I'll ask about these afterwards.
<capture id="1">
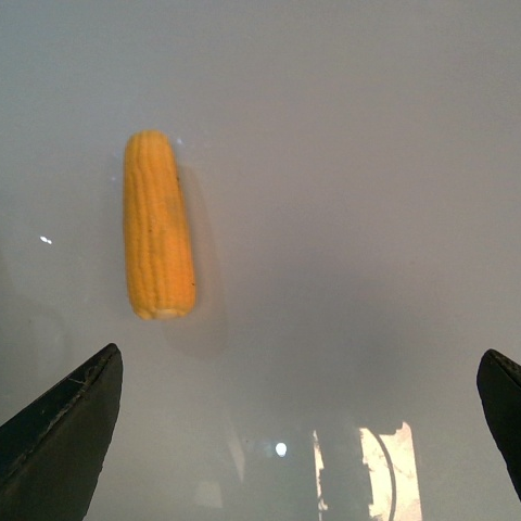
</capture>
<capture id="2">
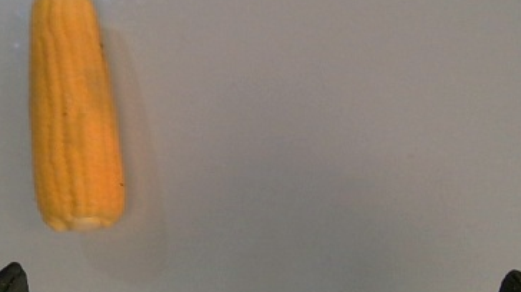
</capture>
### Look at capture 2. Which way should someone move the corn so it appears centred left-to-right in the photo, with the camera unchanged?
right

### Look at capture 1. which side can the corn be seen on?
left

